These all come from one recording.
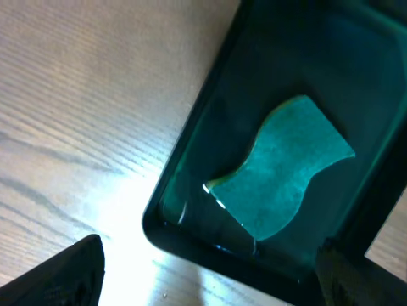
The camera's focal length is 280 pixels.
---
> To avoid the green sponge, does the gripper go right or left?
Left
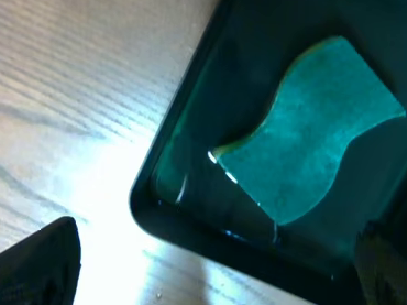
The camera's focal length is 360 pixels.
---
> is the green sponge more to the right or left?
Right
